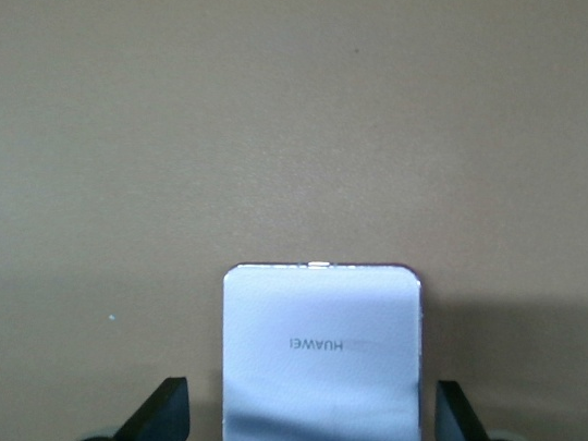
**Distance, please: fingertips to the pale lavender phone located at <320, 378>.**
~0.6 in.

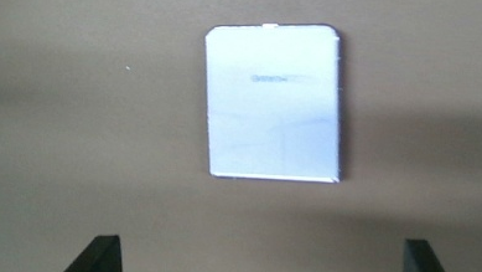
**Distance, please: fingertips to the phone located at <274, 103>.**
~4.2 in.

